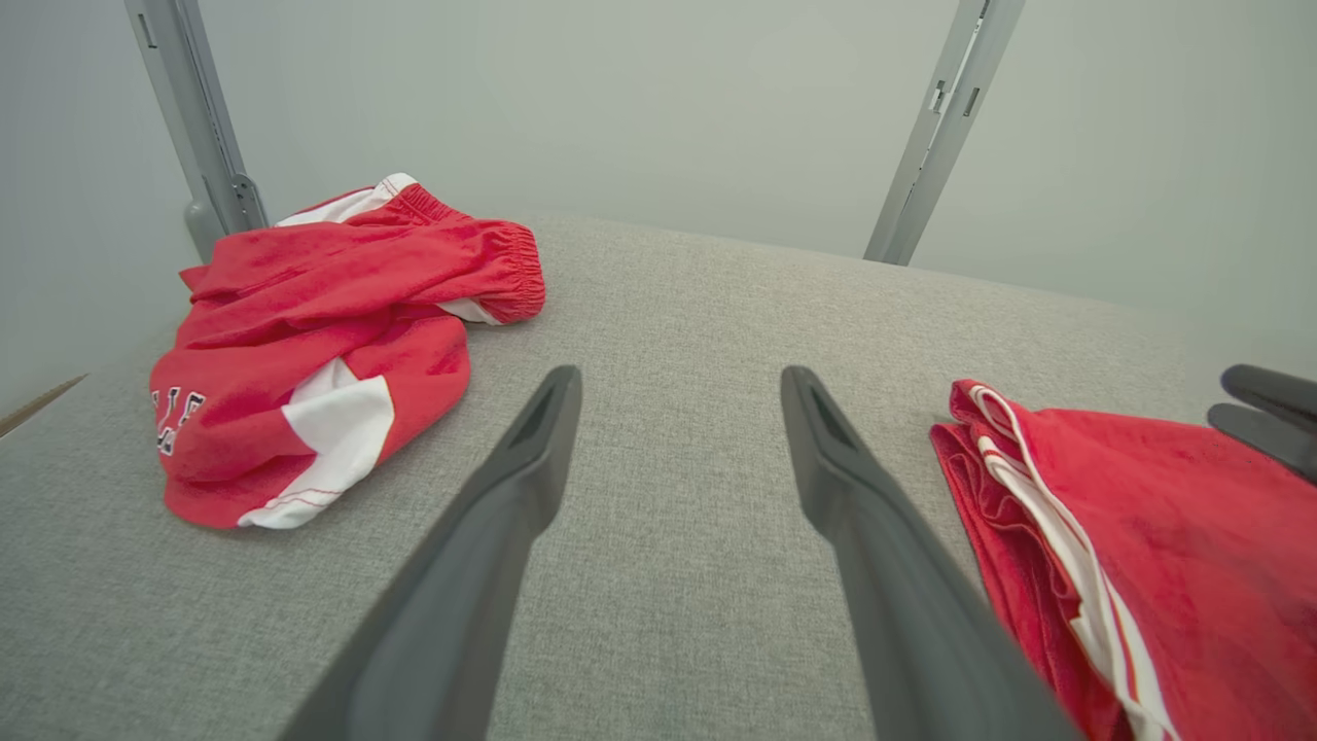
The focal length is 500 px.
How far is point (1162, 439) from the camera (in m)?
0.243
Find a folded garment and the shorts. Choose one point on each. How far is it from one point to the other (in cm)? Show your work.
Folded garment: pixel (1182, 535), depth ≈ 19.9 cm
Shorts: pixel (330, 310), depth ≈ 22.8 cm
Gap across the image ≈ 38.4 cm
Depth gap = 22.8 - 19.9 = 2.9 cm
Total distance = sqrt(gap across the image^2 + depth gap^2) = sqrt(38.4^2 + 2.9^2) = 38.5 cm
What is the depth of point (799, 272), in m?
0.410
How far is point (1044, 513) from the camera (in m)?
0.197
